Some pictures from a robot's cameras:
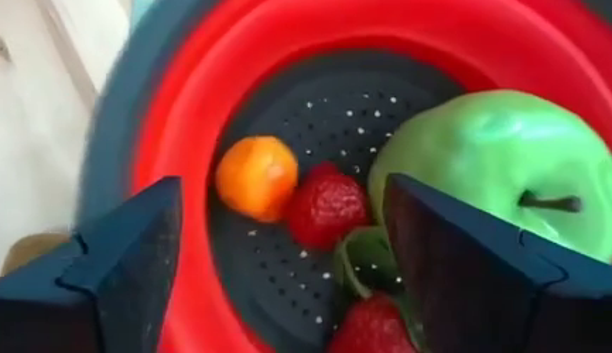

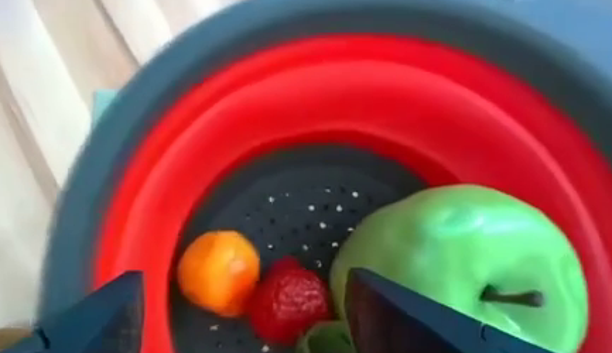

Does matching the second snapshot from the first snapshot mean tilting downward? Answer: No.
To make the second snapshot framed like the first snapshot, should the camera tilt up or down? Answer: Down.
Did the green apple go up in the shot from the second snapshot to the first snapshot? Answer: Yes.
